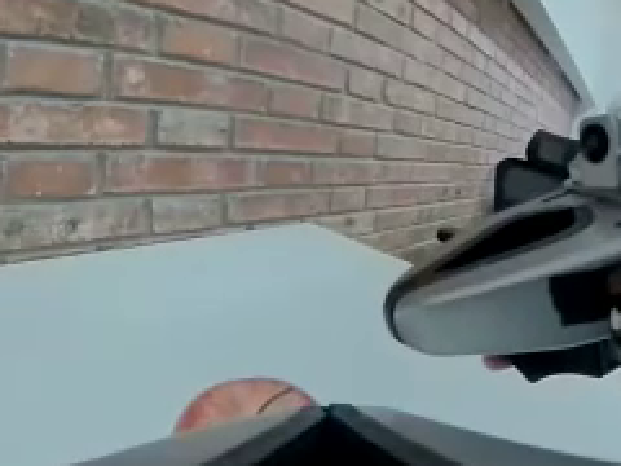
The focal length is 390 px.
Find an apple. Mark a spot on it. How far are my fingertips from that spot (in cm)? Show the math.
Where the fingertips would meet: pixel (359, 410), depth ≈ 11.0 cm
Apple: pixel (241, 405), depth ≈ 15.9 cm
Forward = object depth − fingertip depth = 15.9 − 11.0 = 4.9 cm
Right of the fingertips ≈ -4.7 cm
Down from the fingertips ≈ 2.2 cm
Total distance = √(forward² + right² + down²) = √(4.9² + (-4.7)² + 2.2²) = 7.1 cm
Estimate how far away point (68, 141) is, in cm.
38.4
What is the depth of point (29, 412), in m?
0.204
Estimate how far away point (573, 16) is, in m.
1.342
